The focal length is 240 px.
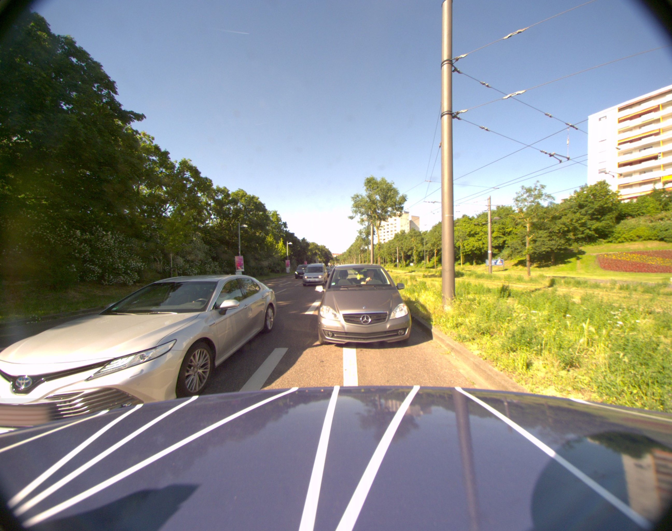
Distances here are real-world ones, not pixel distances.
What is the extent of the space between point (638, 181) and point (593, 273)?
180 ft

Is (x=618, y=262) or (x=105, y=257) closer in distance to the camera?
(x=105, y=257)

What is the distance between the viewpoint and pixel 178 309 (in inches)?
177

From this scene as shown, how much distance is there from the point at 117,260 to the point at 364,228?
25.3 m

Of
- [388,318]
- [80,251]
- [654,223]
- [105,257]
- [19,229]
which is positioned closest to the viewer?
[388,318]

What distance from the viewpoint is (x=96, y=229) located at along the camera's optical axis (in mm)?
15347

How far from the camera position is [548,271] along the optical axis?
33.0m

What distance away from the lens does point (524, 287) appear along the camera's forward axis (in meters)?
14.6

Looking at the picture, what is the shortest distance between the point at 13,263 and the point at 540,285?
28413 mm

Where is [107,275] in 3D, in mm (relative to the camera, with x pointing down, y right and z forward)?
(439, -13694, 14093)

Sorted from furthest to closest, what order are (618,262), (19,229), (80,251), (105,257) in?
1. (618,262)
2. (105,257)
3. (80,251)
4. (19,229)

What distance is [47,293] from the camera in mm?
11132

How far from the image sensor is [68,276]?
11.8 meters

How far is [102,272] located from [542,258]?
53.2 m

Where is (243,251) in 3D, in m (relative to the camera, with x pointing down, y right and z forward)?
(-2.13, -12.20, 30.76)

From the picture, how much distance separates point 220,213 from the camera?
2640 cm

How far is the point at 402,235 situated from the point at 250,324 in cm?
5762

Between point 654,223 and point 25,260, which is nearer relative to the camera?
point 25,260

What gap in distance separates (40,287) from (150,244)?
28.6 feet

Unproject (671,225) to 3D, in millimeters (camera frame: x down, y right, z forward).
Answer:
(-5527, 43575, 30781)

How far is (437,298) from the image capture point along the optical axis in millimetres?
8881

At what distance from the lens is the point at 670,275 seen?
23.2 metres

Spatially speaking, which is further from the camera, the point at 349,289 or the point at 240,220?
the point at 240,220
